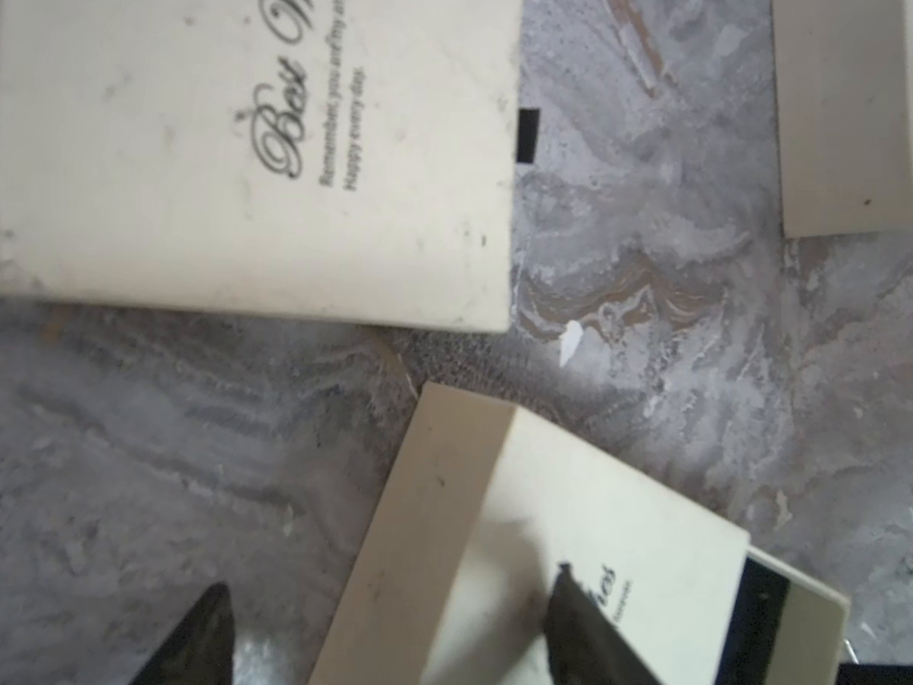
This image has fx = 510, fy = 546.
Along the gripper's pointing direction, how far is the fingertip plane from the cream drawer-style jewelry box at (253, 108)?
0.6 inches

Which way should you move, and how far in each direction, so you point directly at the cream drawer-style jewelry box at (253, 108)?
Left: 0.8 inches / up: 3.1 inches

